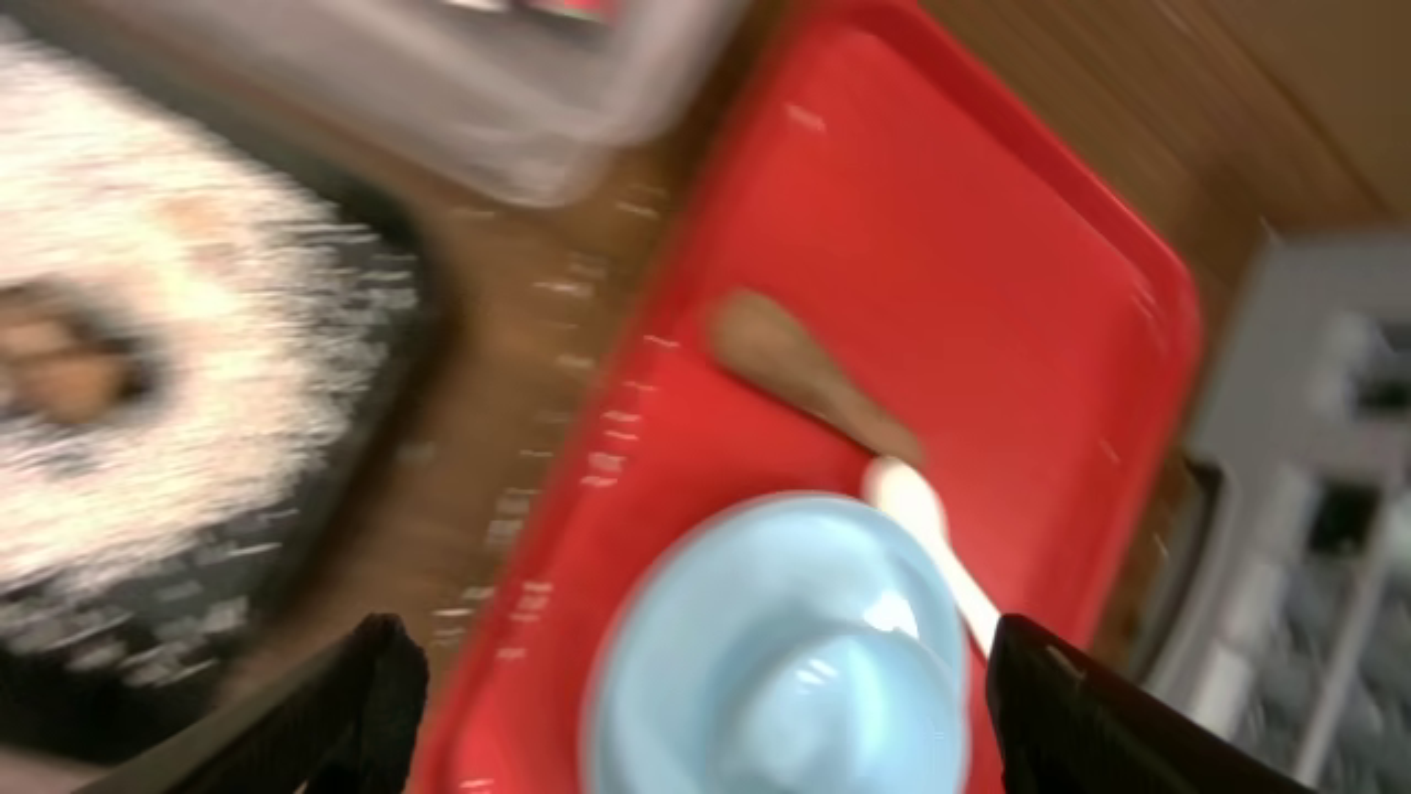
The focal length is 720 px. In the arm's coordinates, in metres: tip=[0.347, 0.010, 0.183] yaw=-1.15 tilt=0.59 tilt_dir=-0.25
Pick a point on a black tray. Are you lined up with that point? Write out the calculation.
Black tray: at (95, 715)
Spot straight below the gripper: (508, 483)
Error right in the image ≈ -0.127 m
Error up in the image ≈ -0.069 m
Image right, in the arm's axes = (cos(yaw), sin(yaw)) = (cos(-1.15), sin(-1.15)) = (0.408, -0.913)
Image up, in the arm's axes = (-sin(yaw), cos(yaw)) = (0.913, 0.408)
Move = error right × image right + error up × image up = -0.127 × (0.408, -0.913) + (-0.069) × (0.913, 0.408) = (-0.115, 0.088) m
New position = tip + move = (0.347, 0.010) + (-0.115, 0.088) = (0.232, 0.098) m
Distance to move = √((-0.115)² + 0.088²) = 0.145 m
Lined up (within 0.02 m)? 0.145 ≥ 0.02, so no
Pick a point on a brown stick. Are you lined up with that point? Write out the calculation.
Brown stick: at (766, 349)
Spot straight below the gripper: (508, 483)
Error right in the image ≈ 0.095 m
Error up in the image ≈ 0.053 m
Image right, in the arm's axes = (cos(yaw), sin(yaw)) = (cos(-1.15), sin(-1.15)) = (0.408, -0.913)
Image up, in the arm's axes = (-sin(yaw), cos(yaw)) = (0.913, 0.408)
Move = error right × image right + error up × image up = 0.095 × (0.408, -0.913) + 0.053 × (0.913, 0.408) = (0.087, -0.065) m
New position = tip + move = (0.347, 0.010) + (0.087, -0.065) = (0.434, -0.055) m
Distance to move = √(0.087² + (-0.065)²) = 0.109 m
Lined up (within 0.02 m)? 0.109 ≥ 0.02, so no
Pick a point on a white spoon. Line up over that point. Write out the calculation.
White spoon: at (898, 492)
Spot straight below the gripper: (508, 483)
Error right in the image ≈ 0.174 m
Error up in the image ≈ -0.010 m
Image right, in the arm's axes = (cos(yaw), sin(yaw)) = (cos(-1.15), sin(-1.15)) = (0.408, -0.913)
Image up, in the arm's axes = (-sin(yaw), cos(yaw)) = (0.913, 0.408)
Move = error right × image right + error up × image up = 0.174 × (0.408, -0.913) + (-0.010) × (0.913, 0.408) = (0.062, -0.163) m
New position = tip + move = (0.347, 0.010) + (0.062, -0.163) = (0.409, -0.153) m
Distance to move = √(0.062² + (-0.163)²) = 0.174 m
Already lined up (within 0.02 m)? 0.174 ≥ 0.02, so no
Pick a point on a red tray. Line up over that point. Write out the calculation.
Red tray: at (905, 210)
Spot straight below the gripper: (508, 483)
Error right in the image ≈ 0.184 m
Error up in the image ≈ 0.124 m
Image right, in the arm's axes = (cos(yaw), sin(yaw)) = (cos(-1.15), sin(-1.15)) = (0.408, -0.913)
Image up, in the arm's axes = (-sin(yaw), cos(yaw)) = (0.913, 0.408)
Move = error right × image right + error up × image up = 0.184 × (0.408, -0.913) + 0.124 × (0.913, 0.408) = (0.188, -0.117) m
New position = tip + move = (0.347, 0.010) + (0.188, -0.117) = (0.535, -0.107) m
Distance to move = √(0.188² + (-0.117)²) = 0.221 m
Already lined up (within 0.02 m)? 0.221 ≥ 0.02, so no
